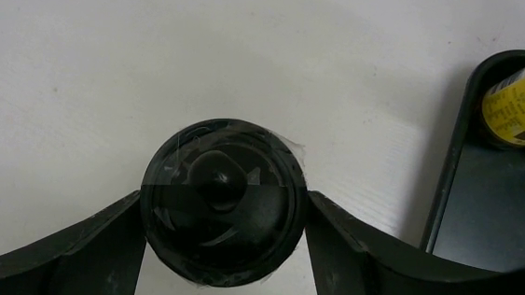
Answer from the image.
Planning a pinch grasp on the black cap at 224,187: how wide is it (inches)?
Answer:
roughly 2.4 in
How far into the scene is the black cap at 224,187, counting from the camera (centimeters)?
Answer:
roughly 9.8 cm
